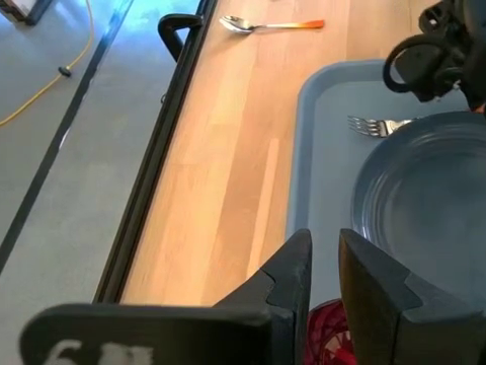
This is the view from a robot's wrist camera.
**Suppose someone pokes the fork at (379, 128) so it slides left in the picture; does it go toward the centre or away from the centre of the frame?**
Toward the centre.

**To push the plate at (483, 207) off the nearer of the photo's left and right edges, which side of it do I poke, left or right?**
Left.

**Which of the gripper's sides, left or right, faces away from the fork at (379, 128) from the wrist camera's view?**
Left.

